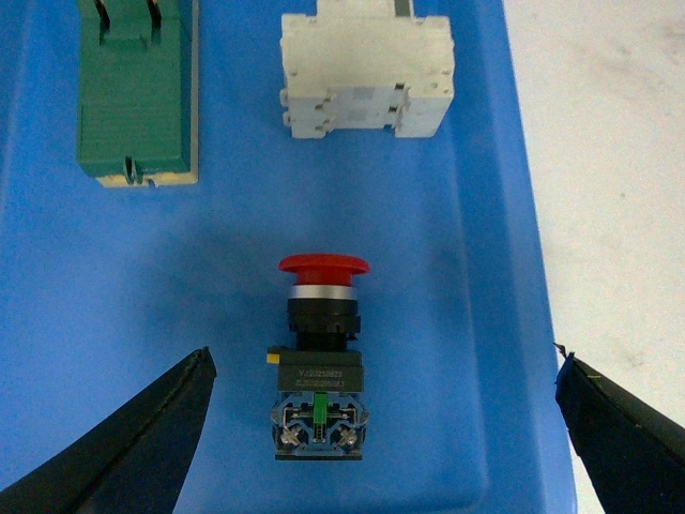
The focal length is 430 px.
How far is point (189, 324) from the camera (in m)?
0.19
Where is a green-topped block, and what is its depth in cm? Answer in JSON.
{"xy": [135, 92], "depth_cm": 17.5}
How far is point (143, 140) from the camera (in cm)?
17.3
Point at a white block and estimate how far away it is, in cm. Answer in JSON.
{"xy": [365, 69], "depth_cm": 17.8}
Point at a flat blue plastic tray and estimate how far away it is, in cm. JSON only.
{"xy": [96, 301], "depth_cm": 18.6}
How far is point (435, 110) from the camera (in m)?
0.19
